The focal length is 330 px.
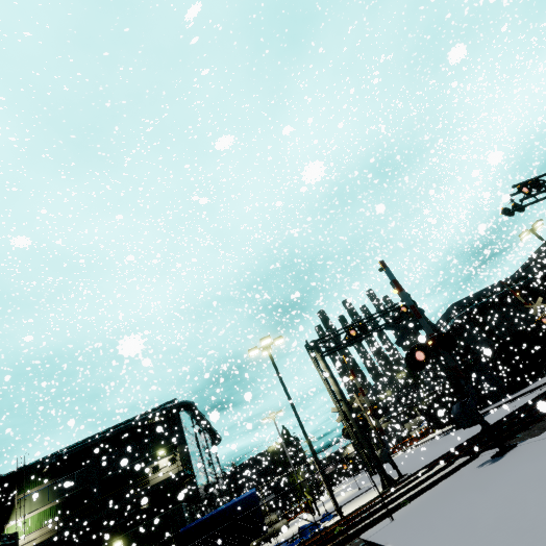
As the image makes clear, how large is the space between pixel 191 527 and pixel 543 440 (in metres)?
16.4

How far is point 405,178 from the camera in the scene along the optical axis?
1251 cm

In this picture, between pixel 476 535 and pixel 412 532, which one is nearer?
pixel 476 535

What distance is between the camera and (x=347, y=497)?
29.5 metres

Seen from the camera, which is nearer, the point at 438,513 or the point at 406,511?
the point at 438,513

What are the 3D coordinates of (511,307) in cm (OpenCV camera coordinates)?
(2902, 411, 3948)

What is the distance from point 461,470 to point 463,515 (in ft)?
18.3

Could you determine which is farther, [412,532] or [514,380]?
[514,380]

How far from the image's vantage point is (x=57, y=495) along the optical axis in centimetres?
3294

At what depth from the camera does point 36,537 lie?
103 ft

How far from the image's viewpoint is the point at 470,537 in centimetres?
548

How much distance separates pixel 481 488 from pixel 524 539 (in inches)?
164

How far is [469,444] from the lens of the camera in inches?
631

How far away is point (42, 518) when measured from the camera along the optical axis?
105ft

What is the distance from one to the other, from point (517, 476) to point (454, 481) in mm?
3765

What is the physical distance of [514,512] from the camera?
5379 mm

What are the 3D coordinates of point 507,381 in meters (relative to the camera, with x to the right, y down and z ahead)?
(26.16, 11.94, 36.63)

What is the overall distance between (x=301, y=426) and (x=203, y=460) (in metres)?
26.9

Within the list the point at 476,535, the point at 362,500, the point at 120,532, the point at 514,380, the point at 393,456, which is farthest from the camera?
the point at 393,456

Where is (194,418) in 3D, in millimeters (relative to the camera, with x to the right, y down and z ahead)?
(-8785, 16313, 39623)

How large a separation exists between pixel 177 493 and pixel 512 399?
3192 centimetres

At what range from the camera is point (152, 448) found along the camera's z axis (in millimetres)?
34743

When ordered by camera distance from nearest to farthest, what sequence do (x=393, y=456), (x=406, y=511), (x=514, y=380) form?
(x=406, y=511) → (x=514, y=380) → (x=393, y=456)
